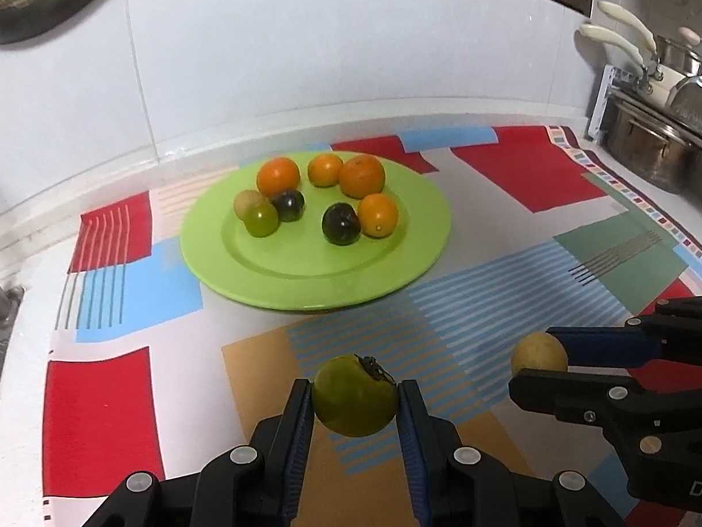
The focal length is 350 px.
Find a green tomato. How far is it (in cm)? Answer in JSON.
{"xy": [353, 396], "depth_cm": 10.6}
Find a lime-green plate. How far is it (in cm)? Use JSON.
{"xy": [289, 269], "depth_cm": 24.7}
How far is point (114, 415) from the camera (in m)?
0.166
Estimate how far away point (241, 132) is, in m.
0.334
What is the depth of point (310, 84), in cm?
32.7
